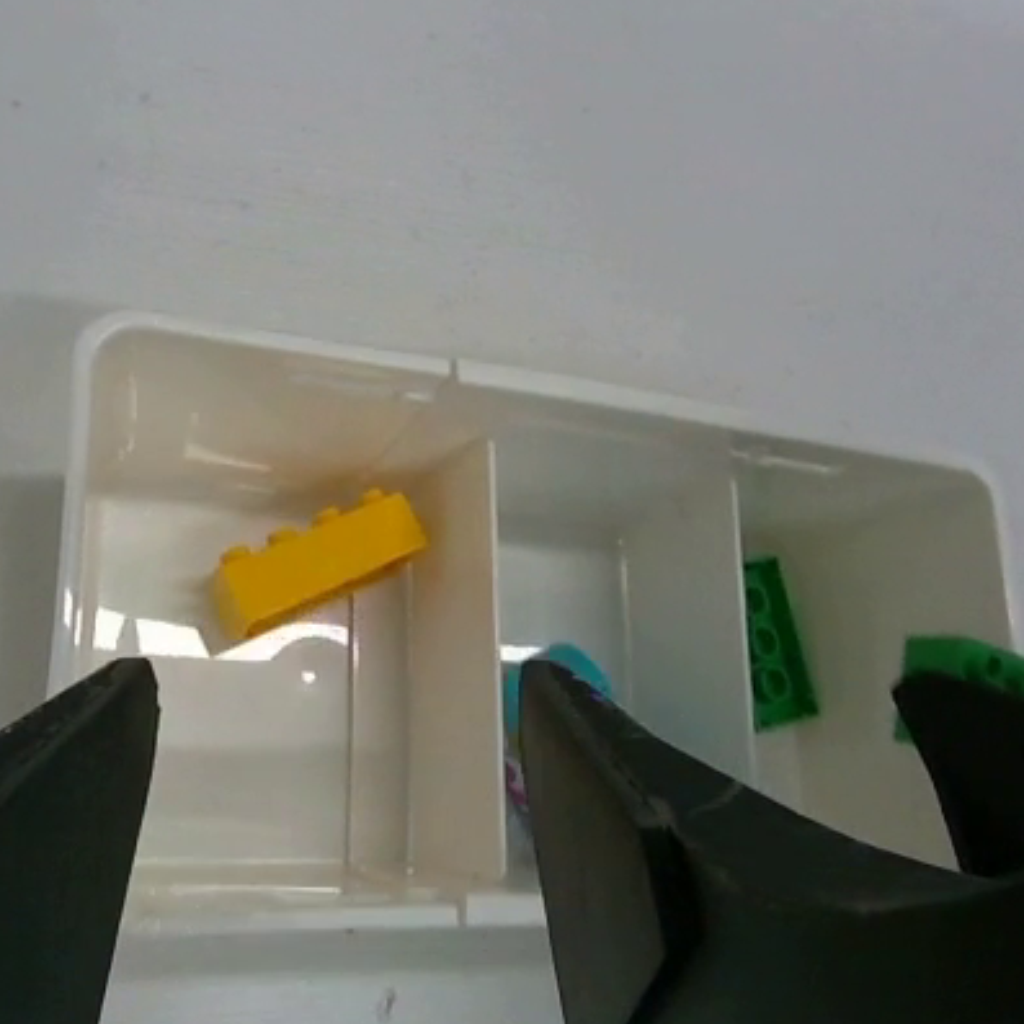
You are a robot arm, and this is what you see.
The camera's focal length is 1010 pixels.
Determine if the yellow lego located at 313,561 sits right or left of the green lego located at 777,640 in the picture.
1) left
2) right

1

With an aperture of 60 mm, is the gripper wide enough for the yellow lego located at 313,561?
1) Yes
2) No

1

